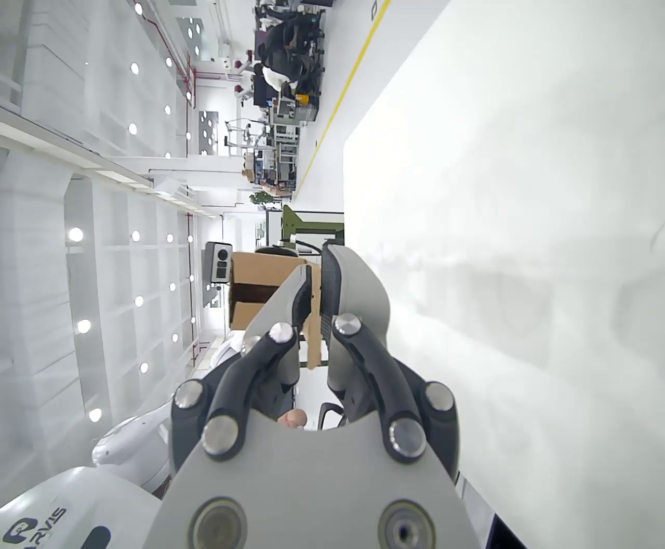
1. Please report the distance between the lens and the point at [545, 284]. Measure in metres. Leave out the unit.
0.195
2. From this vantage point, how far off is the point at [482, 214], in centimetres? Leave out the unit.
25.9
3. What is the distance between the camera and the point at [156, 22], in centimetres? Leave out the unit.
450.6
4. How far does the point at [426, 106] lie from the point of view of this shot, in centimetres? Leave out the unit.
34.1
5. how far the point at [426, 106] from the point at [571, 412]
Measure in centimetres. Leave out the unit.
38.0
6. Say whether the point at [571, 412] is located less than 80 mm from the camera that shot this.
No.
